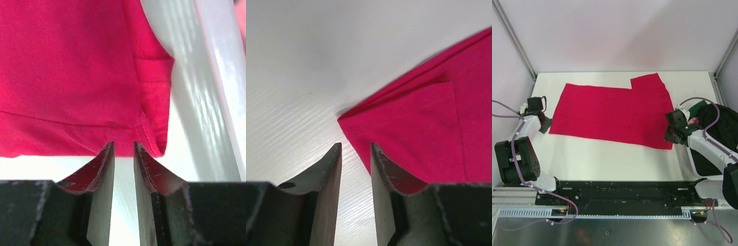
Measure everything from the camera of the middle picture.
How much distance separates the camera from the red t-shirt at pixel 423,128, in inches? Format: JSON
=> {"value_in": 9}
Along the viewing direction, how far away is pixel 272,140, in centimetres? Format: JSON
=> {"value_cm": 19}
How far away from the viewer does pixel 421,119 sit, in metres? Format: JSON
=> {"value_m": 0.22}
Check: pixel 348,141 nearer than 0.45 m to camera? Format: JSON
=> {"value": true}
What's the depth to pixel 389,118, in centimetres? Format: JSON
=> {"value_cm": 21}
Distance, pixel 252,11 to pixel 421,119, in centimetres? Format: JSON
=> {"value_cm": 19}
